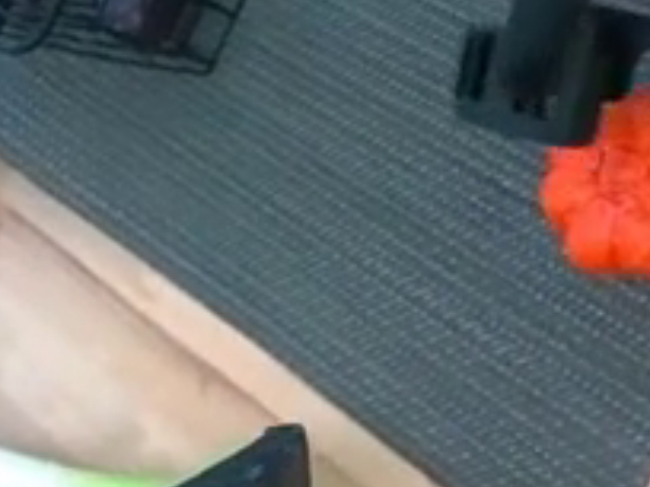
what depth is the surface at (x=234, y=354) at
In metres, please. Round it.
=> 0.55 m.
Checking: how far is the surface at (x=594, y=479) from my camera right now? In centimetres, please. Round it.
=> Looks like 42 cm.
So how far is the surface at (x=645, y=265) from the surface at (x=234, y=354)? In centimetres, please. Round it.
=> About 24 cm apart.
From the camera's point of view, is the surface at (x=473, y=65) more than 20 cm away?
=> yes
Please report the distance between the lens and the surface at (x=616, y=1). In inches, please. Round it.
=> About 18 in from the camera.
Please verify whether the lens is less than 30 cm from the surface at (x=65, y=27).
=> no
